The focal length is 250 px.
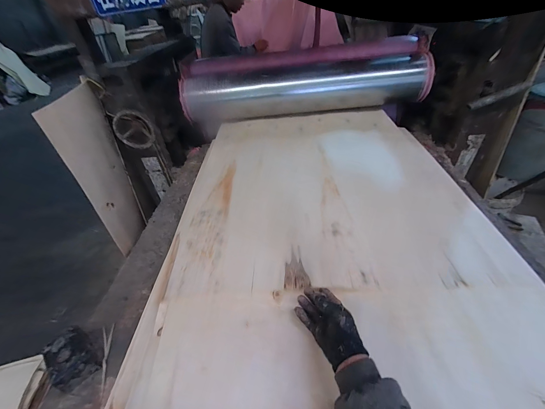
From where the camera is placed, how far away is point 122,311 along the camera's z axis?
0.68 m

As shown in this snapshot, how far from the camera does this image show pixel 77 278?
6.047 ft

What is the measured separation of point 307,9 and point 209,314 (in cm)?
269.8

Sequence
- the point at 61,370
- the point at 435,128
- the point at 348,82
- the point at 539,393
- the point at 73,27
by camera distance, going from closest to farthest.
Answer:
the point at 539,393, the point at 61,370, the point at 73,27, the point at 348,82, the point at 435,128

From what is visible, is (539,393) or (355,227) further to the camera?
(355,227)

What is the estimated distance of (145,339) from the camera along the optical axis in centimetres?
54.3

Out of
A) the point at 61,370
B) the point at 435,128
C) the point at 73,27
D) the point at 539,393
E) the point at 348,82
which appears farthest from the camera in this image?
the point at 435,128

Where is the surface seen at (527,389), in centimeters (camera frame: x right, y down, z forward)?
(42.7, 30.9, 41.8)

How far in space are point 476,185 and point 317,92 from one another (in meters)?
1.01

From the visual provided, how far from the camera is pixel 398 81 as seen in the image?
46.74 inches

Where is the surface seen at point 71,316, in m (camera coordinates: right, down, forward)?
(-1.282, 0.712, 1.595)

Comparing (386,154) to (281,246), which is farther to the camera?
(386,154)

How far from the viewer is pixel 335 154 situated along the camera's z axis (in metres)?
1.00

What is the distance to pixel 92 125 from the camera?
102.3cm

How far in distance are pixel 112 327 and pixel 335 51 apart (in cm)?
140.3

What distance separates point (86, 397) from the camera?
1.743 ft

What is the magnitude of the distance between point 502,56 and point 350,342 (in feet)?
3.98

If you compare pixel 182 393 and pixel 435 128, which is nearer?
pixel 182 393

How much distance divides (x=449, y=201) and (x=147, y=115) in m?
1.17

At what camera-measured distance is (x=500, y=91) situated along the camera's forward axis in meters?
1.01

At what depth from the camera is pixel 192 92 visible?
3.945ft

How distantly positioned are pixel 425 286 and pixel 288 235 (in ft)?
1.08

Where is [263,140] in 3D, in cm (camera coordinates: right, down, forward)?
(-4.2, -29.0, 112.7)
